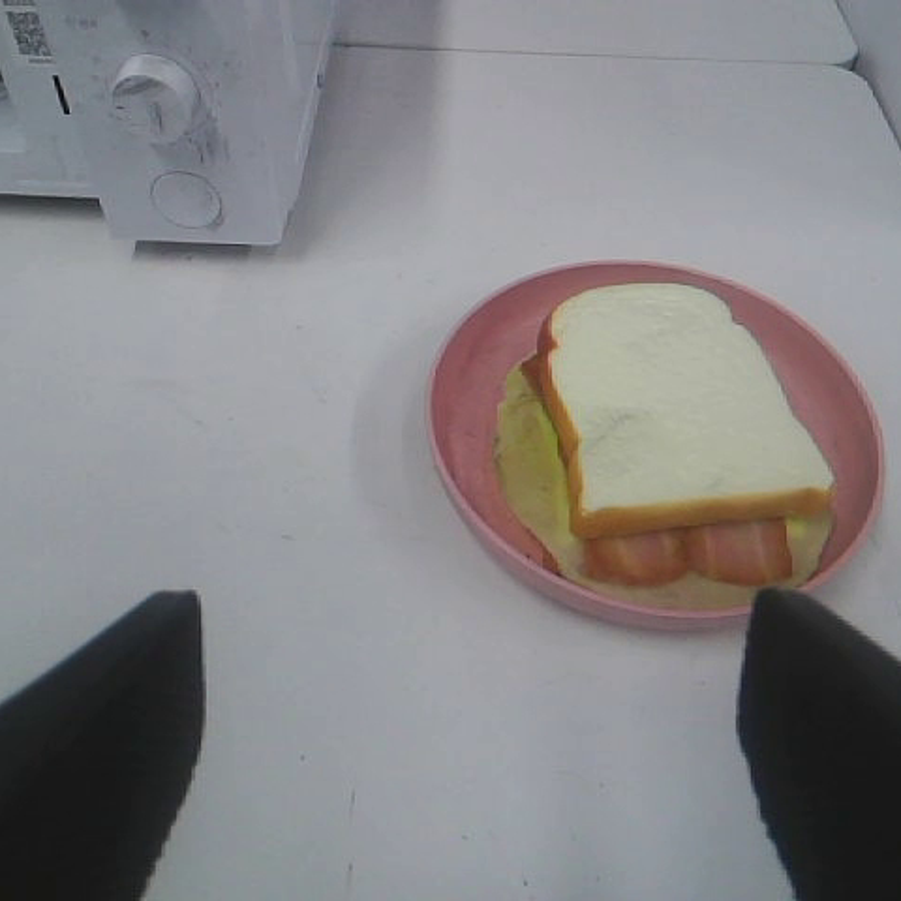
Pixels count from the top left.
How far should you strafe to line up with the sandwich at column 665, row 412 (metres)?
right by 0.087 m
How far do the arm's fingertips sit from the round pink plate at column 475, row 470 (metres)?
0.308 m
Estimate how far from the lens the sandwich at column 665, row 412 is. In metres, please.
0.401 m
